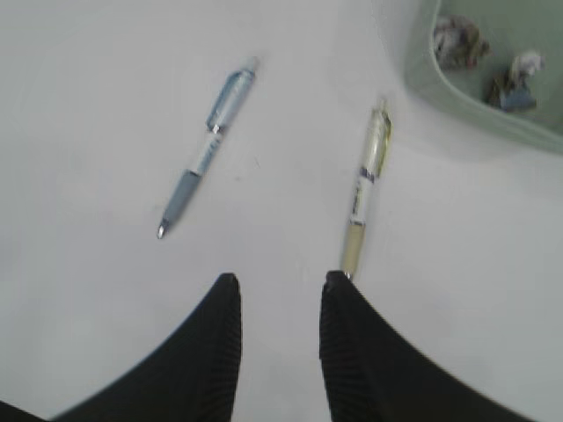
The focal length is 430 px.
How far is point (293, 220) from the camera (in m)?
0.32
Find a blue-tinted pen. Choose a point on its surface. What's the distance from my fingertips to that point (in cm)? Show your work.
Where the fingertips would meet: pixel (278, 284), depth ≈ 12.1 cm
Blue-tinted pen: pixel (239, 83), depth ≈ 31.0 cm
Forward = object depth − fingertip depth = 31.0 − 12.1 = 18.9 cm
Right of the fingertips ≈ -3.0 cm
Down from the fingertips ≈ -10.5 cm
Straight-line distance = √(forward² + right² + down²) = √(18.9² + (-3.0)² + (-10.5)²) = 21.8 cm
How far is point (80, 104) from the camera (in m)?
0.32
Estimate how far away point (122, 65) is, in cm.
31.4
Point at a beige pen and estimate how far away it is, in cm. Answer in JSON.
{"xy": [378, 135], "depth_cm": 30.6}
